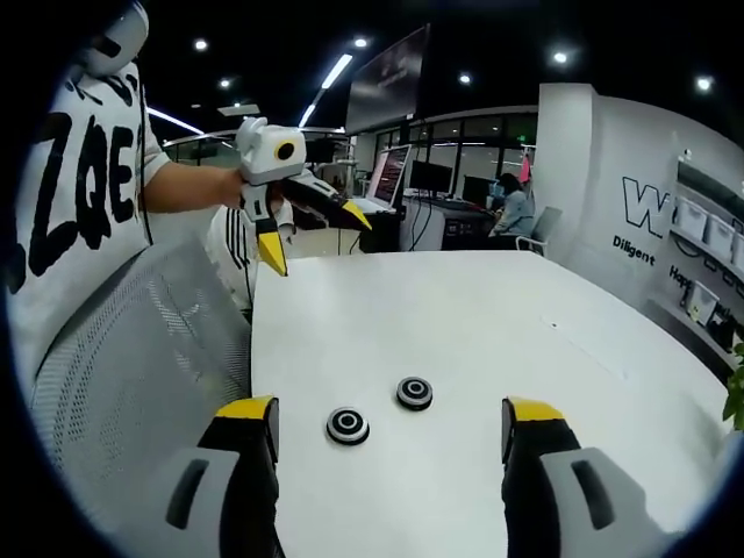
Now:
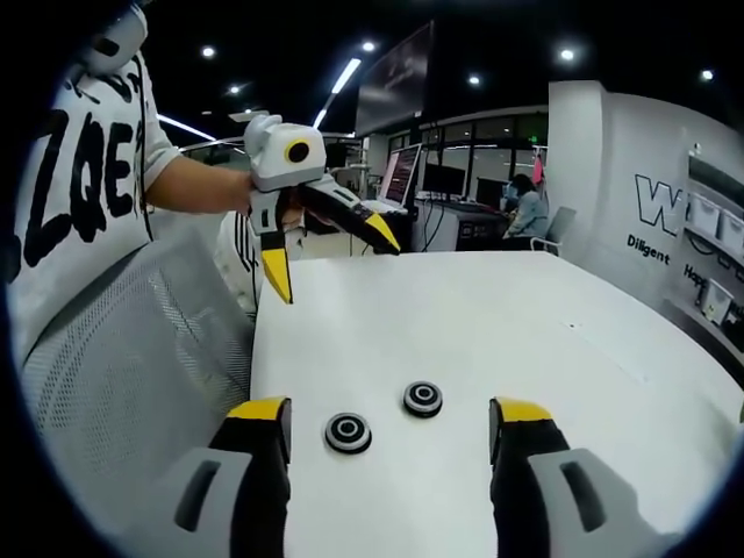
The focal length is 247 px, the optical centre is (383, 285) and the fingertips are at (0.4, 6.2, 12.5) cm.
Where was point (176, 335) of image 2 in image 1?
[178, 337]
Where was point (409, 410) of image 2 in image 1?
[402, 404]
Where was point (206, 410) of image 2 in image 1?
[209, 409]
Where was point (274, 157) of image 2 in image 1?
[265, 155]
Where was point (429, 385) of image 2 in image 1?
[420, 380]
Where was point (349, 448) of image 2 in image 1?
[349, 439]
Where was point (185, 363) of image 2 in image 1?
[181, 365]
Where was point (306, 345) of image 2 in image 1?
[301, 343]
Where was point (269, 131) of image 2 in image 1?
[259, 133]
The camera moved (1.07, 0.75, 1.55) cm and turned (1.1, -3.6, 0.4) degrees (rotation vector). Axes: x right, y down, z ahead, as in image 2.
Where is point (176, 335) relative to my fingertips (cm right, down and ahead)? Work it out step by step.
Same point in image 1: (178, 337)
Lens distortion: too large to triangulate
Estimated depth ≈ 18.2 cm
Right of the camera ≈ -21.4 cm
Down from the camera ≈ 5.1 cm
Offset = (right, down, depth) - fingertips = (-21.4, 5.1, 18.2) - (0.4, 6.2, 12.5) = (-21.8, -1.1, 5.7) cm
Between the fingers? no
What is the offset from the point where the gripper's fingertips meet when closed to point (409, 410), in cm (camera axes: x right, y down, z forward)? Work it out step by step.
Same point in image 1: (402, 404)
Lens distortion: too large to triangulate
Estimated depth ≈ 23.4 cm
Right of the camera ≈ 2.7 cm
Down from the camera ≈ 13.2 cm
Offset = (right, down, depth) - fingertips = (2.7, 13.2, 23.4) - (0.4, 6.2, 12.5) = (2.3, 7.0, 10.9) cm
Between the fingers? no
